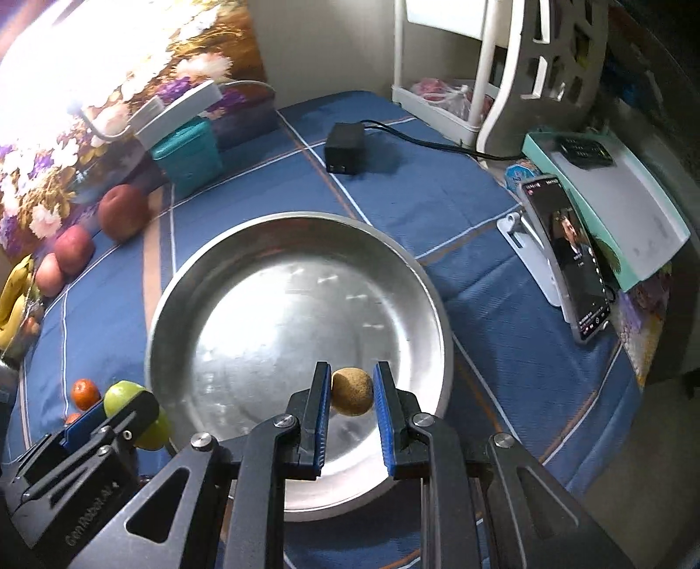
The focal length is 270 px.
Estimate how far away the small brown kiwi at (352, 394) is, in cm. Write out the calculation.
Real size ≈ 2.3 cm
Edge pixels: (352, 367), (352, 416)
Apparent size = 416 - 367 = 49 px
Distance = focal length · real size / apparent size = 270 · 2.3 / 49 = 12.7 cm
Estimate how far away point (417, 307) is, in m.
0.196
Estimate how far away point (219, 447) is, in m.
0.067
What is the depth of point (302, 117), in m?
0.369
